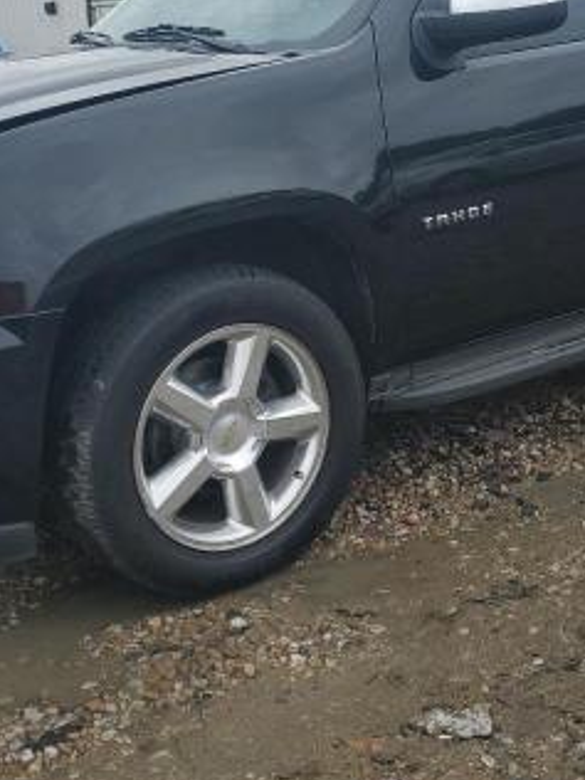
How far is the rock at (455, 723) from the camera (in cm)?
259.0
